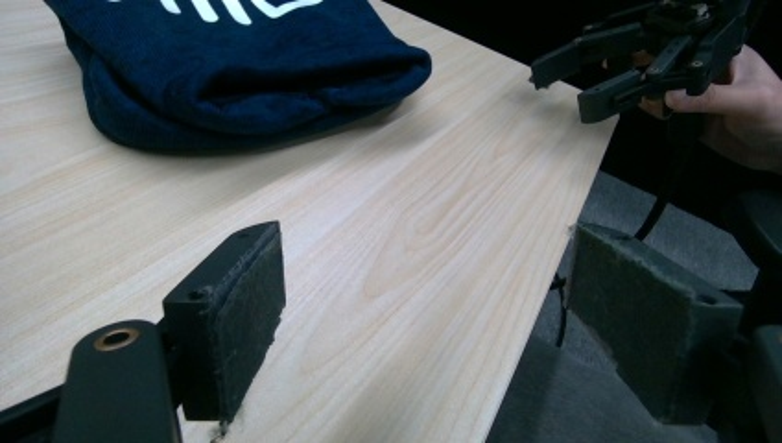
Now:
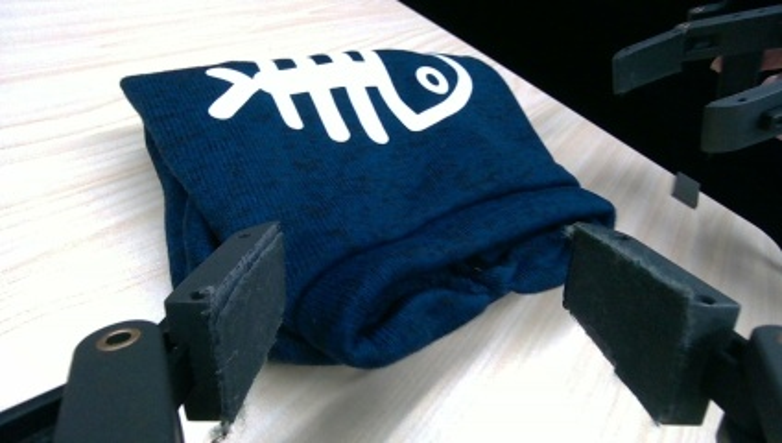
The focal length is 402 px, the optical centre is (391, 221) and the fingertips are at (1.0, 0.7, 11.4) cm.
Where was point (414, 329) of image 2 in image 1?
[256, 114]
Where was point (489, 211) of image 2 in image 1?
[320, 53]
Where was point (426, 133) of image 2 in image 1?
[283, 19]
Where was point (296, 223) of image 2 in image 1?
[167, 54]
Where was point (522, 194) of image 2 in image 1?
[351, 46]
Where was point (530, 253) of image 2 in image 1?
[358, 84]
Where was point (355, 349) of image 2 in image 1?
[199, 102]
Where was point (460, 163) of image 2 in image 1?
[305, 31]
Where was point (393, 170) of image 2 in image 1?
[253, 39]
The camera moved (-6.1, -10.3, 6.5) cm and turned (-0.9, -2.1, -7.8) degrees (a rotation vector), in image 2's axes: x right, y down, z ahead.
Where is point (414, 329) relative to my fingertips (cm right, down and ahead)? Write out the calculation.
In image 1: (256, 114)
Lens distortion: small
With the camera's turn undone = (256, 114) rotated by (0.9, 2.1, 7.8) degrees = (288, 92)
Parallax in y = 92 − 329 = -237 px
Pixels from centre = 92 − 221 = -129 px
Depth = (focal length × move down − pixels from centre × move ahead) ÷ parallax = (402 × (-10.3) − (-129) × 6.5) ÷ (-237) = (-4140.6 − (-838.5)) ÷ (-237) = -3302.1 ÷ (-237) = 13.9 cm
Right of the camera = (x − centre x) × depth ÷ focal length = (414 − 391) × 13.9 ÷ 402 = 0.8 cm
Down from the camera = (y − centre y) × depth ÷ focal length = (329 − 221) × 13.9 ÷ 402 = 3.7 cm
From the fingertips = (right, down, depth) − fingertips = (0.8, 3.7, 13.9) − (1.0, 0.7, 11.4) = (-0.2, 3.0, 2.5) cm
Between the fingers? no
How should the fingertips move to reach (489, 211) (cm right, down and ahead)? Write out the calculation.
In image 1: (320, 53)
Lens distortion: small
With the camera's turn undone = (320, 53) rotated by (0.9, 2.1, 7.8) degrees = (358, 39)
Parallax in y = 39 − 211 = -172 px
Pixels from centre = 39 − 221 = -182 px
Depth = (focal length × move down − pixels from centre × move ahead) ÷ parallax = (402 × (-10.3) − (-182) × 6.5) ÷ (-172) = (-4140.6 − (-1183)) ÷ (-172) = -2957.6 ÷ (-172) = 17.2 cm
Right of the camera = (x − centre x) × depth ÷ focal length = (489 − 391) × 17.2 ÷ 402 = 4.2 cm
Down from the camera = (y − centre y) × depth ÷ focal length = (211 − 221) × 17.2 ÷ 402 = -0.4 cm
From the fingertips = (right, down, depth) − fingertips = (4.2, -0.4, 17.2) − (1.0, 0.7, 11.4) = (3.2, -1.1, 5.8) cm
Between the fingers? no
